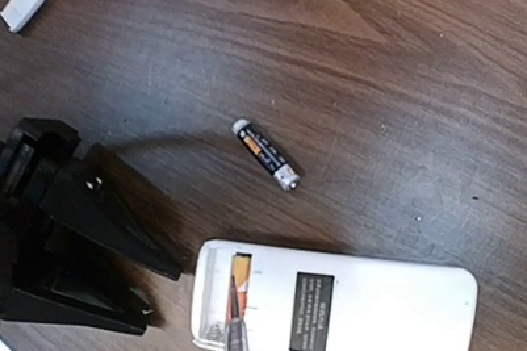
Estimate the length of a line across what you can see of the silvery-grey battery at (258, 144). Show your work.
Real span ≈ 4.4 cm
Edge pixels: (237, 121), (296, 187)
Span in pixels = √((296 − 237)² + (187 − 121)²) = 89 px
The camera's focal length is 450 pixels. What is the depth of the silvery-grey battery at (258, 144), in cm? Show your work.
Depth = focal length × real span ÷ span in pixels = 450 × 4.4 ÷ 89 = 22.2 cm
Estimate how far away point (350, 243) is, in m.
0.208
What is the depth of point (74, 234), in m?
0.242
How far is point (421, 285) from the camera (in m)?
0.180
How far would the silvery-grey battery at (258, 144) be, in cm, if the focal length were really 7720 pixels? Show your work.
Depth = focal length × real span ÷ span in pixels = 7720 × 4.4 ÷ 89 = 381.7 cm
